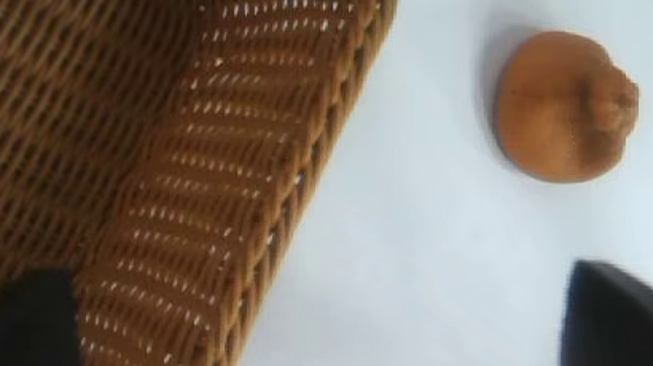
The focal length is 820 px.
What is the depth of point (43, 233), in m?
0.313
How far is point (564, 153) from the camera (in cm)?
45.1
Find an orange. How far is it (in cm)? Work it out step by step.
Pixel: (563, 105)
Opposite edges: (534, 177), (592, 39)
Size in the image = √((592 - 534)² + (177 - 39)²) = 150 px
Physical size ≈ 8.3 cm
Depth = focal length · physical size / size in the image = 820 · 8.3 / 150 = 45.4 cm
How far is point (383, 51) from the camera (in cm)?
41.8
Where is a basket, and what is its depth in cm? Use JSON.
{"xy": [289, 109], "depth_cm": 29.9}
